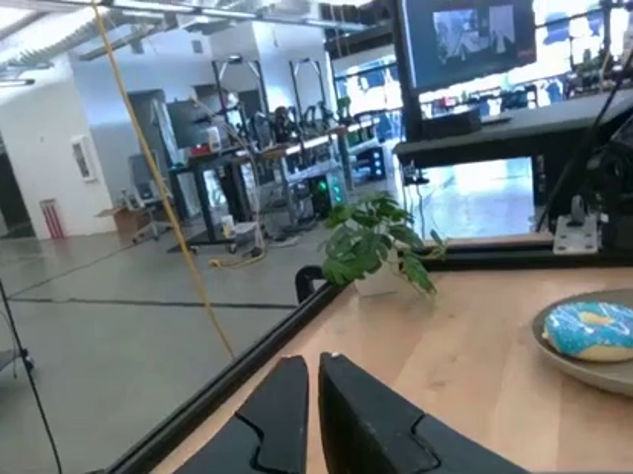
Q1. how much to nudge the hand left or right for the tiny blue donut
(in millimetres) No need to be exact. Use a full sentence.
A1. Relative to the jaws, the side-to-side position of the tiny blue donut is 278mm to the right.

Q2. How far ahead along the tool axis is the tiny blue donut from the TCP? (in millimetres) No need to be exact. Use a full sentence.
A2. The axial distance from the jaws to the tiny blue donut is 288mm.

